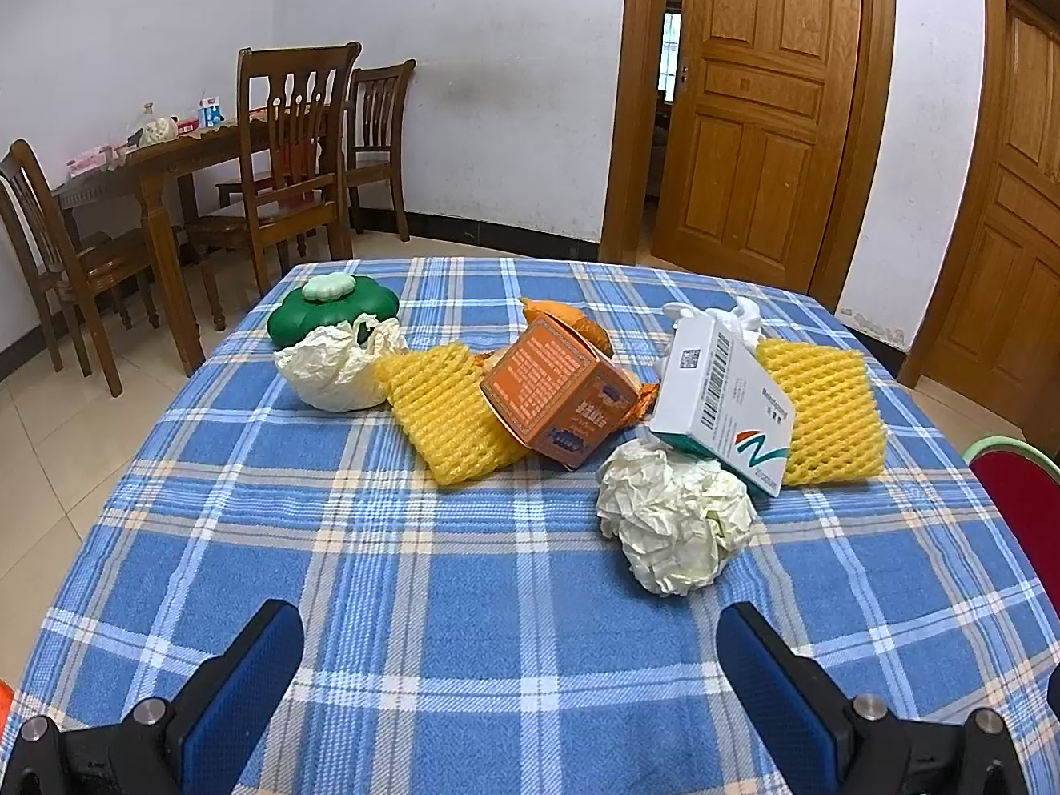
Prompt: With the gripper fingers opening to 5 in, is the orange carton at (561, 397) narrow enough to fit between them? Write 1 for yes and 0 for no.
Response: 1

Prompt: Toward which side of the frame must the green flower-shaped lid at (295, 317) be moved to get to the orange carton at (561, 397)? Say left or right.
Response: right

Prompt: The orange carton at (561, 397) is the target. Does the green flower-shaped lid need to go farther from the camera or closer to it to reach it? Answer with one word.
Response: closer

